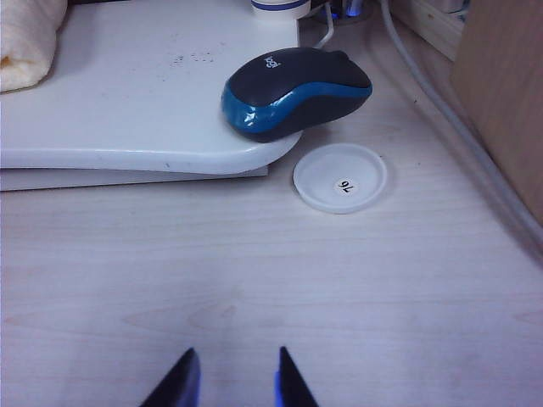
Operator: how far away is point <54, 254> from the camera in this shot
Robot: 26.0cm
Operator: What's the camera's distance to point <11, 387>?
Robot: 20.2cm
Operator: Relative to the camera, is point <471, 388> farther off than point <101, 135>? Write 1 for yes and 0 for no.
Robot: 0
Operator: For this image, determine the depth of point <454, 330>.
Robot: 20.1cm
